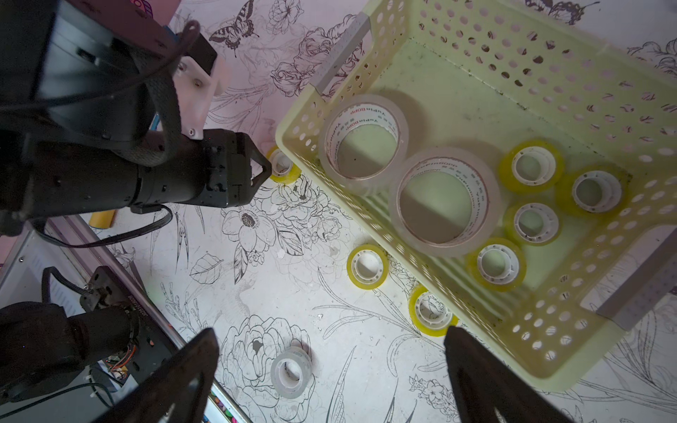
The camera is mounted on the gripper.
distance camera to the yellow tape roll at column 537, row 150	23 centimeters
the large tape roll at column 367, row 109 left/right of gripper	right
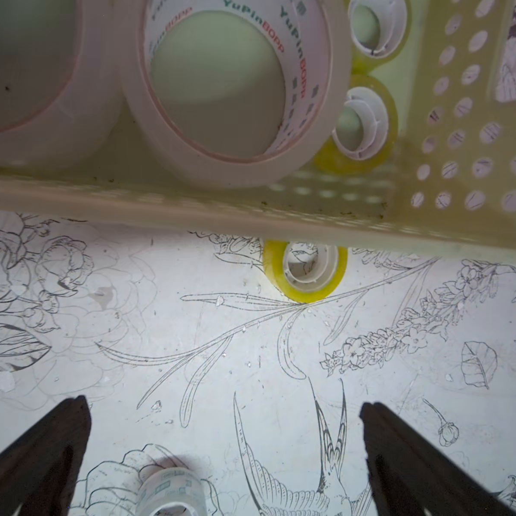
distance camera to the large tape roll at column 305, row 27	13 centimeters
the large tape roll at column 305, row 27 left/right of gripper	right
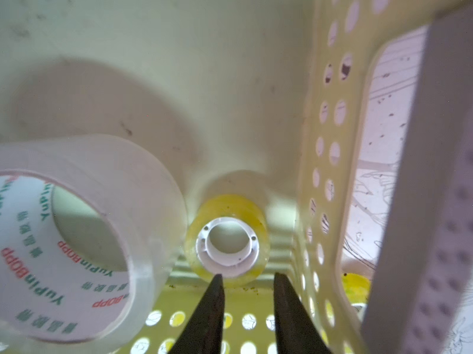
distance camera to the tape at column 226, row 242	13 centimeters
the tape at column 226, row 242 left/right of gripper	left
